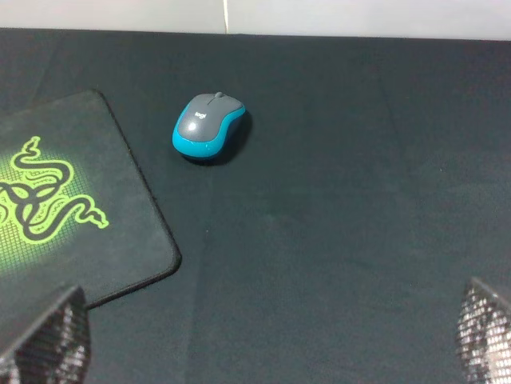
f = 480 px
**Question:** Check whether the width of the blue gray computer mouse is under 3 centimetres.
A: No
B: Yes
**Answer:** A

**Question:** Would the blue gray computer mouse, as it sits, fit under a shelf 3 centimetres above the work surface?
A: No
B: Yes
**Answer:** A

